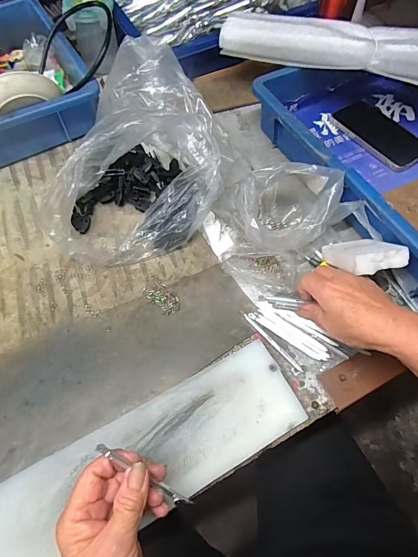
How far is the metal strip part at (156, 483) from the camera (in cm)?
27.0
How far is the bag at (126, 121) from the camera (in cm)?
44.6
